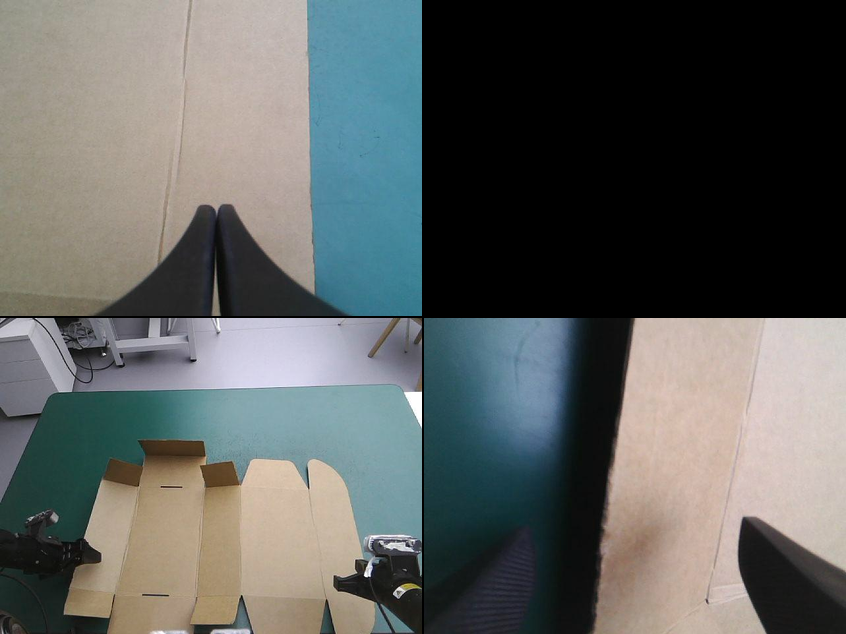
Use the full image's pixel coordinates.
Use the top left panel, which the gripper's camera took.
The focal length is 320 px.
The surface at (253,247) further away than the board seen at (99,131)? no
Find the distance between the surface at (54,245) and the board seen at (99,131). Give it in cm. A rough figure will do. Estimated: 9 cm.
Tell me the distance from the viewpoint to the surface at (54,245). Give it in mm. 233 mm from the camera.
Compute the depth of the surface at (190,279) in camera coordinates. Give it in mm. That's 73 mm.
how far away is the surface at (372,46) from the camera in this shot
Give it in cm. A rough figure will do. Depth: 27 cm.
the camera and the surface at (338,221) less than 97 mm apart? no
